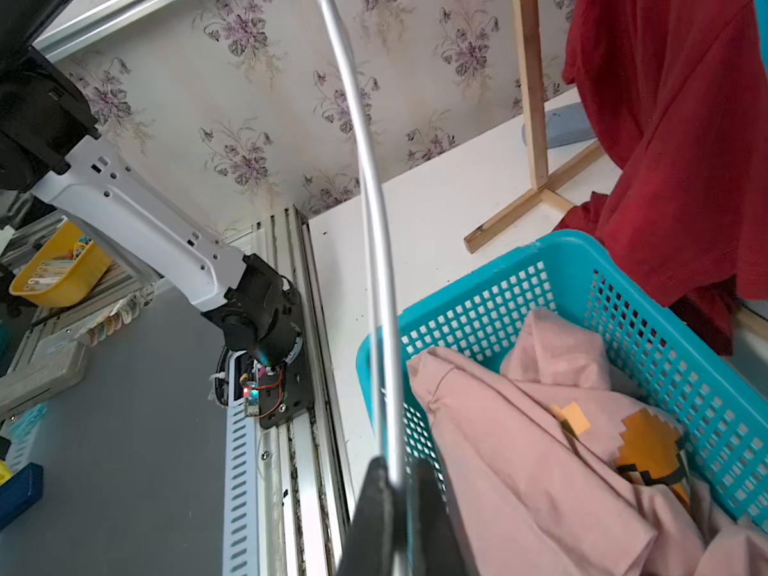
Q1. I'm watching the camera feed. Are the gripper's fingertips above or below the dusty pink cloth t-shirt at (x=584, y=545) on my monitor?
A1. above

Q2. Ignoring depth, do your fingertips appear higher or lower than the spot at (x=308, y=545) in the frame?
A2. higher

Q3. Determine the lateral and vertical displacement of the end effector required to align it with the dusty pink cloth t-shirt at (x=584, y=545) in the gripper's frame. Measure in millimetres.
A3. right: 122 / down: 213

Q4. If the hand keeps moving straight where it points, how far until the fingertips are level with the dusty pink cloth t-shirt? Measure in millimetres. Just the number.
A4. 111

